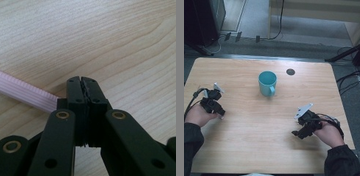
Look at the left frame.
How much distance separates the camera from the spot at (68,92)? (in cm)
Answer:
about 8.3 cm
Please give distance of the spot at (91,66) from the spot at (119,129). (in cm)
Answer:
about 6.1 cm
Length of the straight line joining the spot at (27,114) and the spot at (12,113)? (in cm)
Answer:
about 1.0 cm
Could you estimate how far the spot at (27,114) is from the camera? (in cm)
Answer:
about 10.4 cm
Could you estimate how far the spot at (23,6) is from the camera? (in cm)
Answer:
about 9.5 cm
